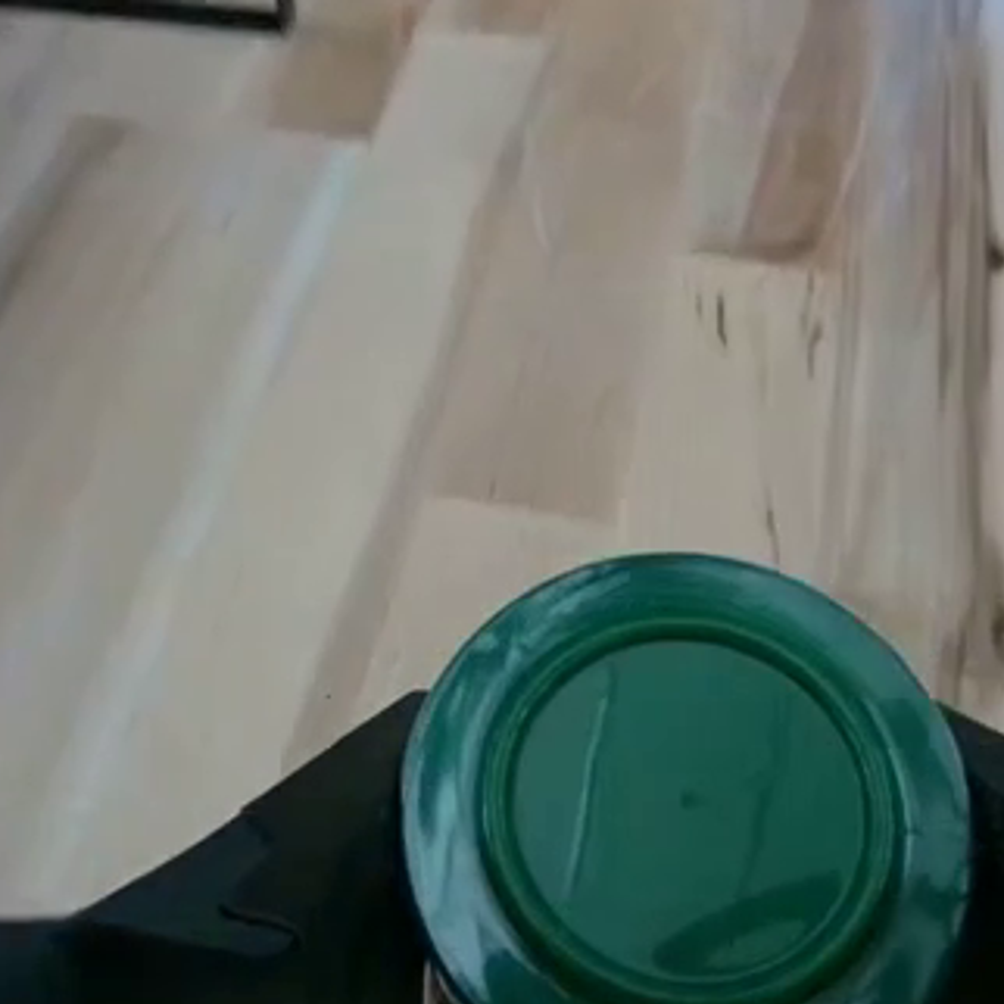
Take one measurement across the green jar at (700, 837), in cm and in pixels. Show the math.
Real size ≈ 4.3 cm
Opposite edges: (403, 837), (971, 837)
Apparent size = 971 - 403 = 568 px
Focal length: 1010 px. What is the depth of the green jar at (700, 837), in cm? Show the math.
Depth = focal length * real size / apparent size = 1010 * 4.3 / 568 = 7.6 cm
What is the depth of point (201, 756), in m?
0.199
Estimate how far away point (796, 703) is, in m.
0.079
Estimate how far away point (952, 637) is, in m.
0.207
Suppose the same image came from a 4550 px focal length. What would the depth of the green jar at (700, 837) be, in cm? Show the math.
Depth = focal length * real size / apparent size = 4550 * 4.3 / 568 = 34.4 cm
